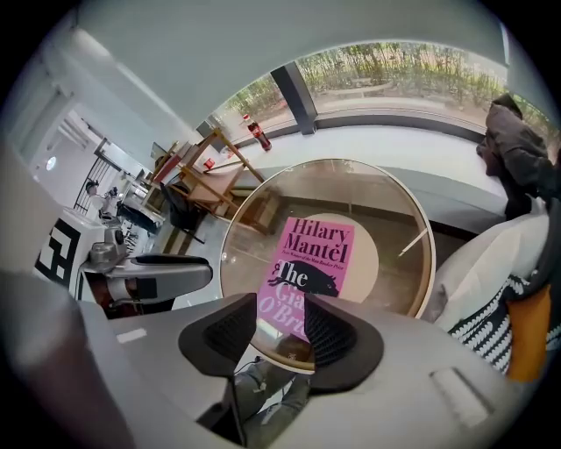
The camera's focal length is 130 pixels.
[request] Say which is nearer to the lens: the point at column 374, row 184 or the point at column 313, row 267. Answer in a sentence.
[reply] The closer one is the point at column 313, row 267.
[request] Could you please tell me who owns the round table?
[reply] The photo can't show that.
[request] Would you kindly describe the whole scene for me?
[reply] A wrist or hand-held camera looks down past two dark gripper fingers at a round glass-topped table with a pink item on it. Behind the table is a long window with greenery outside, and a bottle stands near the sill. Wooden furniture is on the left, and a pale seat with a patterned fabric is on the right.
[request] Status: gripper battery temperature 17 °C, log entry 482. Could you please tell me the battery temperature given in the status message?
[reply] 17 °C
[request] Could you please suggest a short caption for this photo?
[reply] Gripper reaching over a round table
